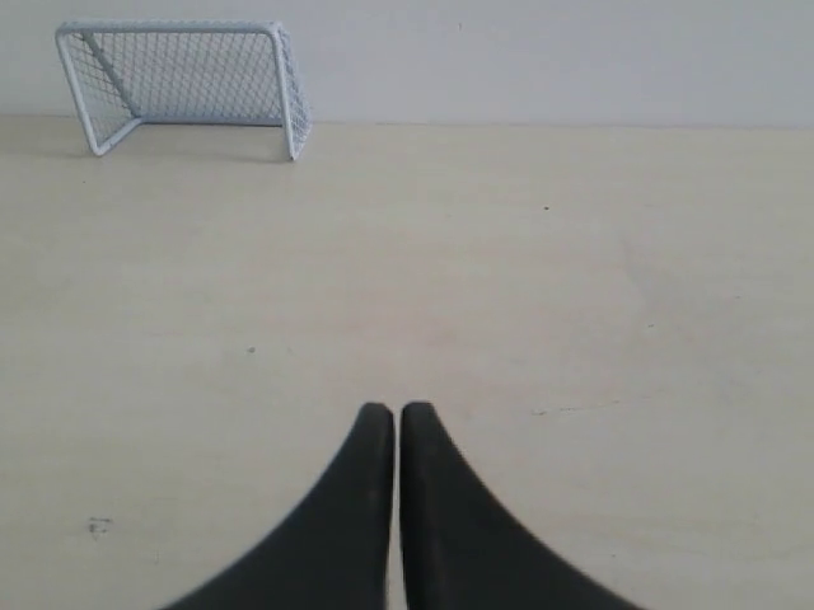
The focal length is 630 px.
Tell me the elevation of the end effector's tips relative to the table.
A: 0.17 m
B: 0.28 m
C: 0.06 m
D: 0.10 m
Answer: A
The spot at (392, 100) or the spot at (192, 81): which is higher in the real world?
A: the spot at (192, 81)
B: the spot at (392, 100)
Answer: A
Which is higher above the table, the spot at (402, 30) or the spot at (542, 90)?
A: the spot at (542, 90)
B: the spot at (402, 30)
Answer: B
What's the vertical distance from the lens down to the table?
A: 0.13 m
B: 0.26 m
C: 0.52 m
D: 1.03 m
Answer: B
